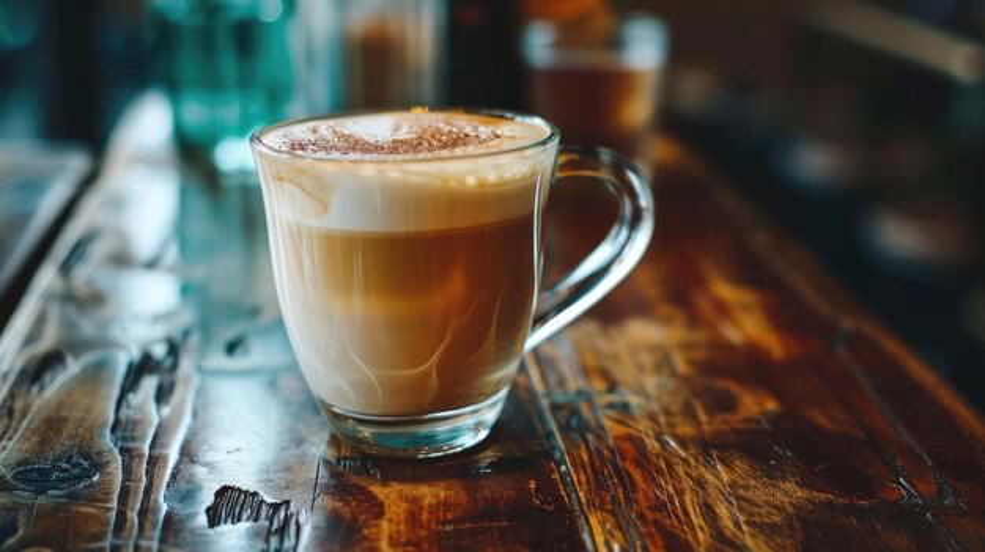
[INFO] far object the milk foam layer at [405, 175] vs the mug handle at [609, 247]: mug handle
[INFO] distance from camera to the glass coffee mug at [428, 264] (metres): 0.444
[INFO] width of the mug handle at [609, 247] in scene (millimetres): 35
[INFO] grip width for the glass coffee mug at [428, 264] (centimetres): 9.1
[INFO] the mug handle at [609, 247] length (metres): 0.066
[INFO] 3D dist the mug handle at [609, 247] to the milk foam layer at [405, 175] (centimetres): 9.7
